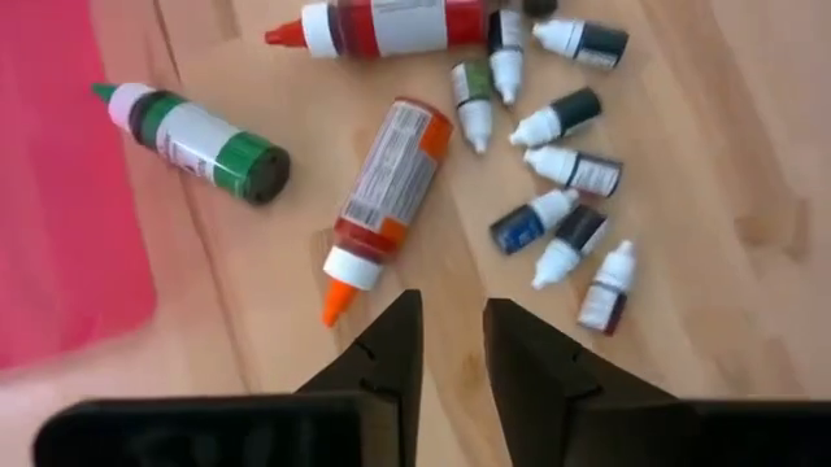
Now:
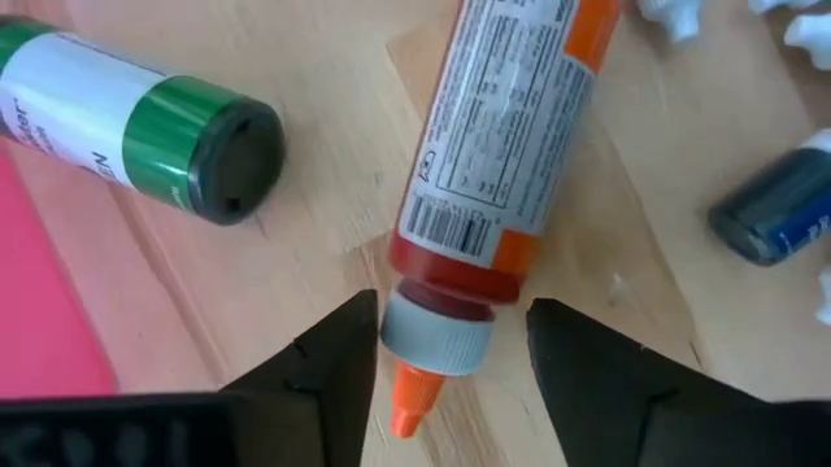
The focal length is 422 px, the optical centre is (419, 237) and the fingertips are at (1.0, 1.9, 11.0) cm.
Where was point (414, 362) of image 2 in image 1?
[339, 278]
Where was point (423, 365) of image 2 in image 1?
[343, 279]
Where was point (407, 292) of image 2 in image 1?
[340, 243]
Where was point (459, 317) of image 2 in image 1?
[363, 257]
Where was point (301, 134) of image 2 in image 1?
[300, 169]
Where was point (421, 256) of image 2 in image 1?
[348, 225]
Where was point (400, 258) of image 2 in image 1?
[339, 226]
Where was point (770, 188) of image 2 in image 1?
[509, 217]
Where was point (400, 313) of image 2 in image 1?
[336, 253]
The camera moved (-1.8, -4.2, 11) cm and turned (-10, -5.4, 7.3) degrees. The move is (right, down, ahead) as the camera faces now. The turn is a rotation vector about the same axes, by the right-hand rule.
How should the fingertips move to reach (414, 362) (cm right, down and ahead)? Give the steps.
In image 1: (339, 278)
Lens distortion: small
With the camera's turn undone = (339, 278) rotated by (10, 5.4, -7.3) degrees = (381, 211)
Parallax in y = 211 - 362 = -151 px
Pixels from centre = 211 - 237 = -26 px
Depth = (focal length * move down - pixels from centre * move ahead) / parallax = (422 * (-4.2) - (-26) * 11) / (-151) = (-1772.4 - (-286)) / (-151) = -1486.4 / (-151) = 9.8 cm
Right of the camera = (x - centre x) * depth / focal length = (414 - 419) * 9.8 / 422 = -0.1 cm
Down from the camera = (y - centre y) * depth / focal length = (362 - 237) * 9.8 / 422 = 2.9 cm
From the fingertips = (right, down, depth) - fingertips = (-0.1, 2.9, 9.8) - (1.0, 1.9, 11.0) = (-1.1, 1.0, -1.2) cm
If I closed now, would that point be between the fingertips? yes
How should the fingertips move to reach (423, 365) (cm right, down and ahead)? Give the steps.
In image 1: (343, 279)
Lens distortion: small
With the camera's turn undone = (343, 279) rotated by (10, 5.4, -7.3) degrees = (385, 212)
Parallax in y = 212 - 365 = -153 px
Pixels from centre = 212 - 237 = -25 px
Depth = (focal length * move down - pixels from centre * move ahead) / parallax = (422 * (-4.2) - (-25) * 11) / (-153) = (-1772.4 - (-275)) / (-153) = -1497.4 / (-153) = 9.8 cm
Right of the camera = (x - centre x) * depth / focal length = (423 - 419) * 9.8 / 422 = 0.1 cm
Down from the camera = (y - centre y) * depth / focal length = (365 - 237) * 9.8 / 422 = 3.0 cm
From the fingertips = (right, down, depth) - fingertips = (0.1, 3.0, 9.8) - (1.0, 1.9, 11.0) = (-0.9, 1.1, -1.2) cm
If I closed now, would that point be between the fingertips? yes
